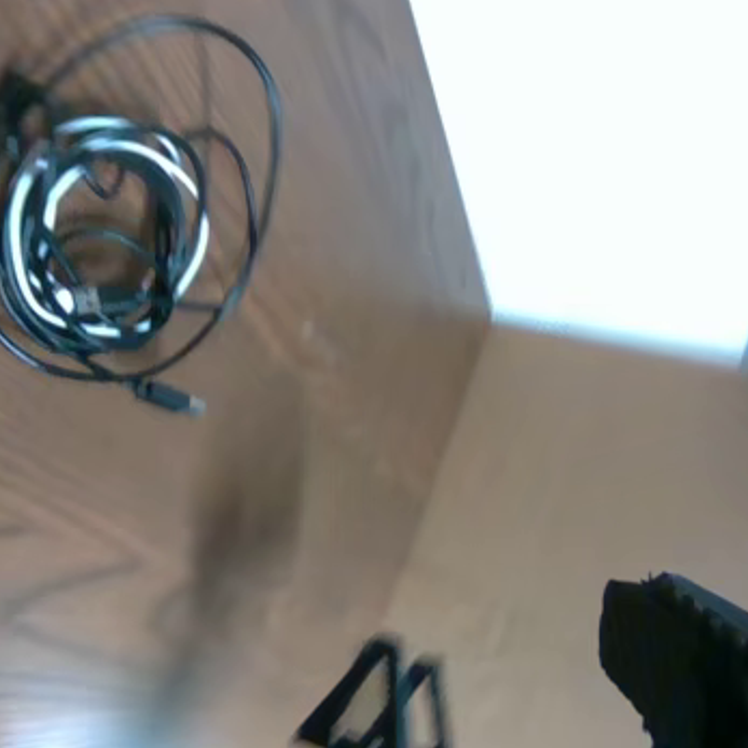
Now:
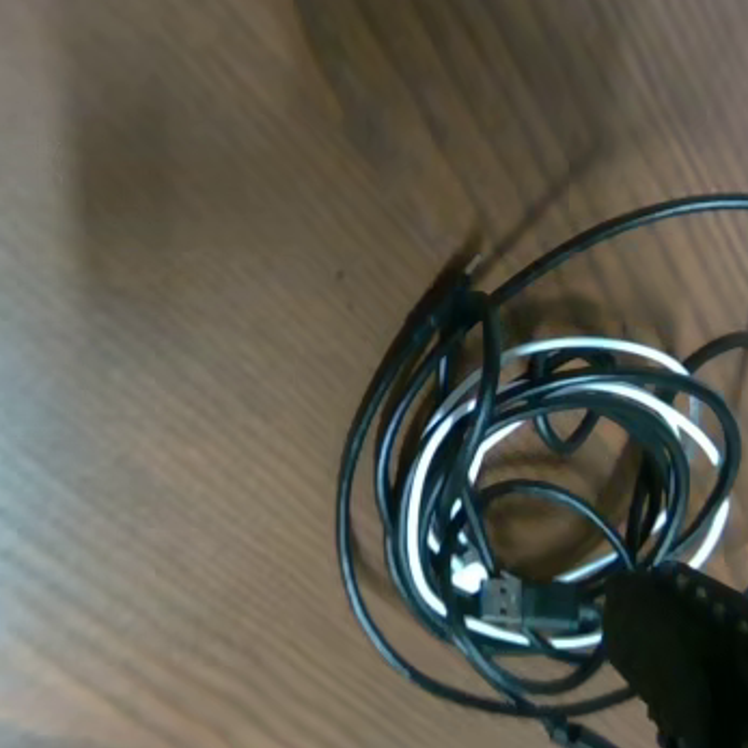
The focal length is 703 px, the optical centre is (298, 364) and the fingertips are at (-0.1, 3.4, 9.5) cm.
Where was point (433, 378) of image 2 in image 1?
[9, 153]
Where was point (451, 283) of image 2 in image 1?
[9, 82]
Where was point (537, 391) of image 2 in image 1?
[84, 148]
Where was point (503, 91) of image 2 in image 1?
out of view
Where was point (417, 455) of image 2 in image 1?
[9, 206]
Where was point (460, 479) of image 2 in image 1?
[43, 222]
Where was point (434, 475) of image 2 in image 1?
[26, 218]
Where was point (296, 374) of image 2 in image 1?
out of view
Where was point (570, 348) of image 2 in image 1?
[98, 125]
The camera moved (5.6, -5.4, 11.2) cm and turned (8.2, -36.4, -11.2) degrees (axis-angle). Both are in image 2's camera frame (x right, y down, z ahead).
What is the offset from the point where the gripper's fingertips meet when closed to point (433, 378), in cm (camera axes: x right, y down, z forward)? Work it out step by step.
Same point in image 1: (9, 153)
Lens distortion: small
Corrected for the turn = (9, 153) rotated by (-8.2, 36.4, 11.2) degrees = (508, 261)
Disparity in y = 261 − 378 = -117 px
Pixels from centre = 261 − 364 = -103 px
Depth = (focal length × move down − pixels from centre × move ahead) / disparity = (703 × (-5.4) − (-103) × 11.2) / (-117) = (-3796.2 − (-1153.6)) / (-117) = -2642.6 / (-117) = 22.6 cm
Right of the camera = (x − centre x) × depth / focal length = (433 − 298) × 22.6 / 703 = 4.3 cm
Down from the camera = (y − centre y) × depth / focal length = (378 − 364) × 22.6 / 703 = 0.5 cm
Offset = (right, down, depth) − fingertips = (4.3, 0.5, 22.6) − (-0.1, 3.4, 9.5) = (4.4, -2.9, 13.1) cm
Between the fingers? no
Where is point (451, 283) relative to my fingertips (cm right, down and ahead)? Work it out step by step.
Same point in image 1: (9, 82)
Lens distortion: small
Corrected for the turn = (9, 82) rotated by (-8.2, 36.4, 11.2) degrees = (521, 197)
Disparity in y = 197 − 283 = -86 px
Pixels from centre = 197 − 364 = -167 px
Depth = (focal length × move down − pixels from centre × move ahead) / disparity = (703 × (-5.4) − (-167) × 11.2) / (-86) = (-3796.2 − (-1870.4)) / (-86) = -1925.8 / (-86) = 22.4 cm
Right of the camera = (x − centre x) × depth / focal length = (451 − 298) × 22.4 / 703 = 4.9 cm
Down from the camera = (y − centre y) × depth / focal length = (283 − 364) × 22.4 / 703 = -2.6 cm
Offset = (right, down, depth) − fingertips = (4.9, -2.6, 22.4) − (-0.1, 3.4, 9.5) = (5.0, -6.0, 12.9) cm
Between the fingers? no
